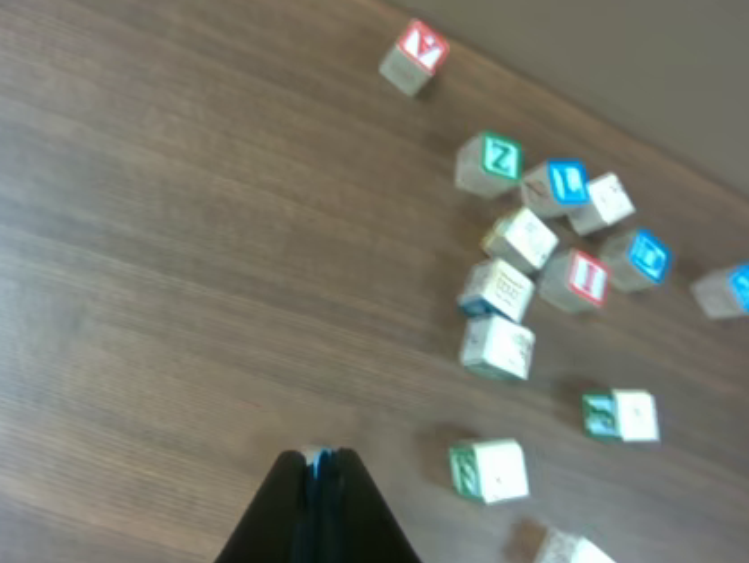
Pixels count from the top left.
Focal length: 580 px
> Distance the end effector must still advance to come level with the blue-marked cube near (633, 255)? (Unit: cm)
29.0 centimeters
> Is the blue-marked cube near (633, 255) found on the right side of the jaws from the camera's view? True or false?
true
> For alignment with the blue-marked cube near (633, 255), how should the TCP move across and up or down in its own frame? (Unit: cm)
right 21.2 centimeters / down 9.1 centimeters
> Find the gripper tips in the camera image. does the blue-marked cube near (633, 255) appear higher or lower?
higher
